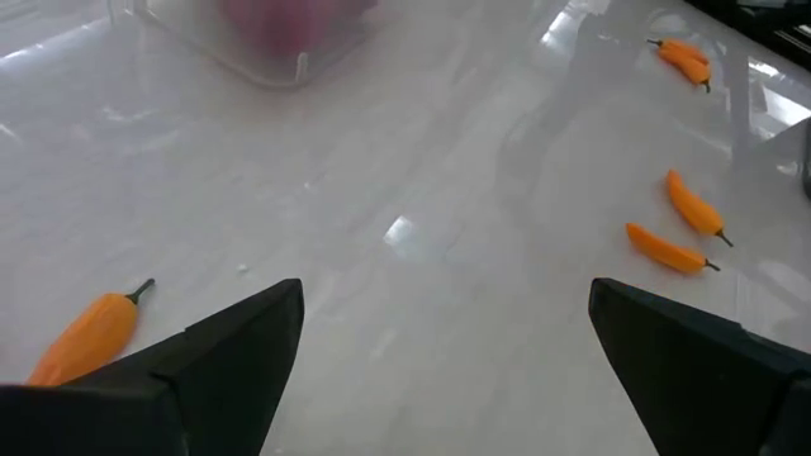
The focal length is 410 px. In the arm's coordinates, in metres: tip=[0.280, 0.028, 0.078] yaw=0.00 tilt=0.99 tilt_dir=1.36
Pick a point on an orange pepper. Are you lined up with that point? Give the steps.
Orange pepper: pixel (86, 336)
Where the gripper would land if lowered vertically: (374, 382)
Error right in the image ≈ -0.108 m
Error up in the image ≈ 0.005 m
Image right, in the arm's axes = (cos(yaw), sin(yaw)) = (cos(0.00), sin(0.00)) = (1.000, 0.000)
Image up, in the arm's axes = (-sin(yaw), cos(yaw)) = (0.000, 1.000)
Move = error right · image right + error up · image up = -0.108 · (1.000, 0.000) + 0.005 · (0.000, 1.000) = (-0.108, 0.005) m
Target = tip + move = (0.280, 0.028) + (-0.108, 0.005) = (0.172, 0.033) m
Length of the move = √((-0.108)² + 0.005²) = 0.108 m
Lined up (within 0.02 m)? 0.108 ≥ 0.02, so no
